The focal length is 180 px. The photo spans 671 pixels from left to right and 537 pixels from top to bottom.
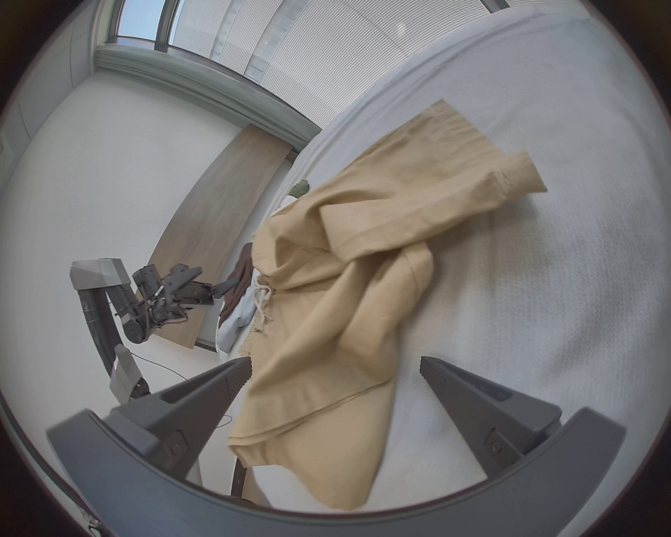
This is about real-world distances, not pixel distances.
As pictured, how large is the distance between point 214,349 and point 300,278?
0.921 meters

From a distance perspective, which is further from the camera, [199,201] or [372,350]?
[199,201]

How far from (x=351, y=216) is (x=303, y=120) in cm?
132.6

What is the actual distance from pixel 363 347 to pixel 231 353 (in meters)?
0.509

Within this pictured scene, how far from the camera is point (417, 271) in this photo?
92mm

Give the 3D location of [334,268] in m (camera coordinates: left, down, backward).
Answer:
(0.001, -0.001, -0.191)

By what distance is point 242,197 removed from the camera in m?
0.993

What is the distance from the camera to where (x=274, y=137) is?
1.152 meters

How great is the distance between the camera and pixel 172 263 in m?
0.742

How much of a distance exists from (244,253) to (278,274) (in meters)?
0.449

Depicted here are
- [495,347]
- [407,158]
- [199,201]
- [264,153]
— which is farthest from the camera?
[264,153]

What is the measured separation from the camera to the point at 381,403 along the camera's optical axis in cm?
10.1

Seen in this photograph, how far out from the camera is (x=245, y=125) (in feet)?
3.497

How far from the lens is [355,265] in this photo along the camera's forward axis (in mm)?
114

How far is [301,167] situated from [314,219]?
765mm

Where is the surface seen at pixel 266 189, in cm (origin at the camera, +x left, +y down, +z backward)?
(47.4, -54.9, -114.6)

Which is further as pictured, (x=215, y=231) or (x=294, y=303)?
(x=215, y=231)

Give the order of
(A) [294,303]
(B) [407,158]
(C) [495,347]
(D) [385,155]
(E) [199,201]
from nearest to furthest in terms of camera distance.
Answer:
1. (C) [495,347]
2. (B) [407,158]
3. (D) [385,155]
4. (A) [294,303]
5. (E) [199,201]

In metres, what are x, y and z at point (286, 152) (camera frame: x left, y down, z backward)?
(0.366, -0.870, -1.196)

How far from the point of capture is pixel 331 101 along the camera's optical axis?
916mm

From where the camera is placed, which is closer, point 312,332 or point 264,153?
point 312,332

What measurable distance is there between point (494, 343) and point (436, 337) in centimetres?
3.4

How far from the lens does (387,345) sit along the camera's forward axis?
10.0 cm
